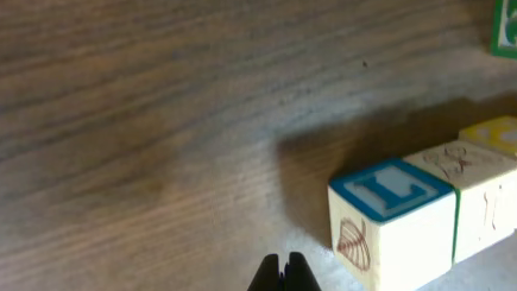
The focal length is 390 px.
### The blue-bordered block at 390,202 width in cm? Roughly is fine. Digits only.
4

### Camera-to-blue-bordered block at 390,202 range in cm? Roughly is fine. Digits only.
12

